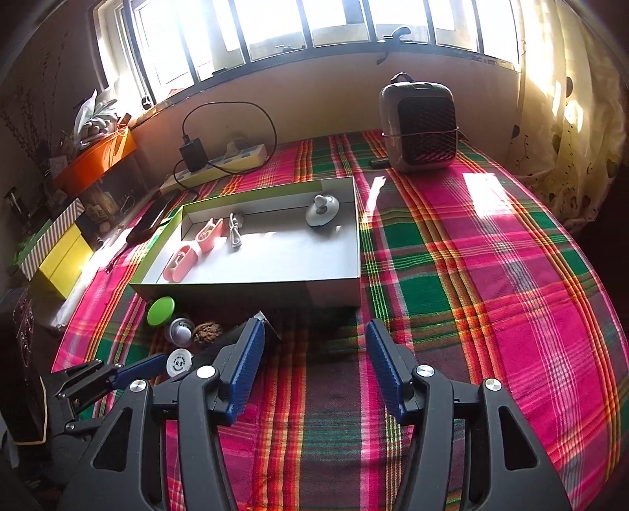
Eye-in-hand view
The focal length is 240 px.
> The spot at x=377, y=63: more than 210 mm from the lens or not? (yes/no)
Yes.
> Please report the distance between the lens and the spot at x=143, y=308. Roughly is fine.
Roughly 232 mm.
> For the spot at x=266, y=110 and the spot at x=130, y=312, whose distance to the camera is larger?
The spot at x=266, y=110.
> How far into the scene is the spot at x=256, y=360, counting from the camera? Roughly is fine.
Roughly 99 mm.
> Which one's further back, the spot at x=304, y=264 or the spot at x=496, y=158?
The spot at x=496, y=158.
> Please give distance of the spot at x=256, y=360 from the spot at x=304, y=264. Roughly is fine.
Roughly 137 mm.
